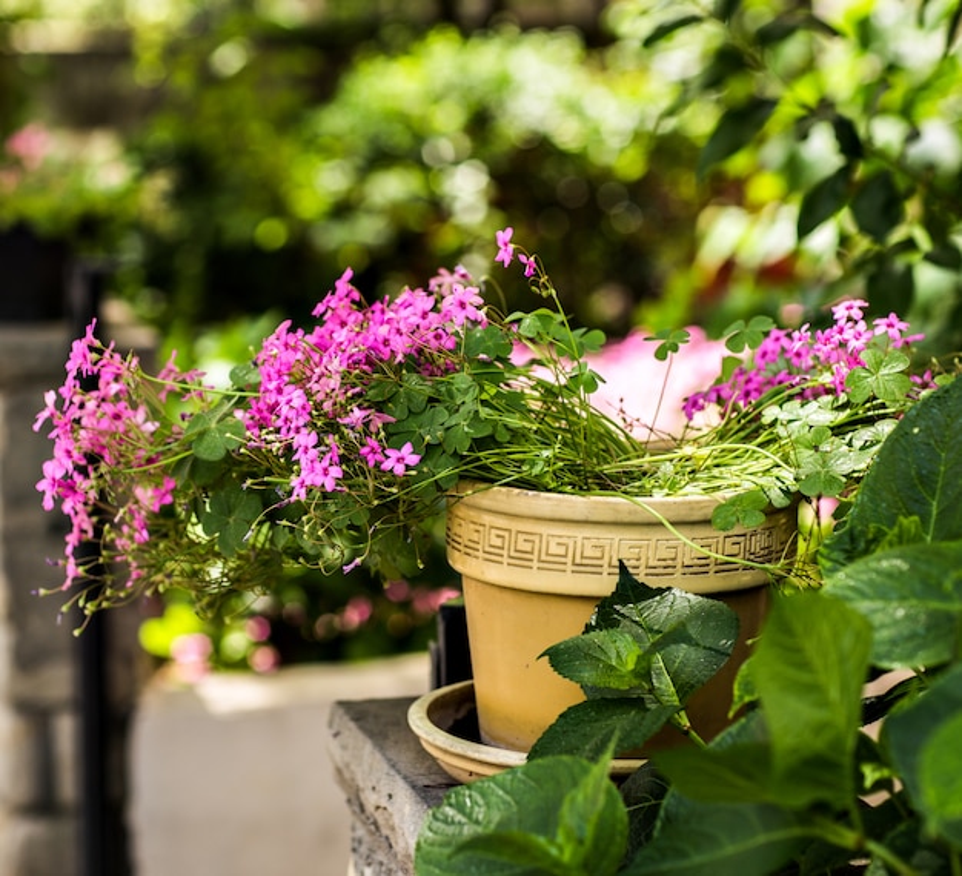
(1) How much does the pink flower cluster @ (102, 446) measure along its longest side? A rough figure will do.
Solution: 0.2 m
(2) Roughly how far is the pink flower cluster @ (102, 446) from the large green leaf @ (812, 695) in the actual scene? A rough figure will do.
Solution: 0.6 m
(3) Before I pick it up, is the pink flower cluster @ (102, 446) wider than 0.057 m? Answer yes or no.
Solution: yes
(4) Please tell me the depth of the large green leaf @ (812, 695) as seen from the camera. A rough figure will do.
Solution: 1.0 m
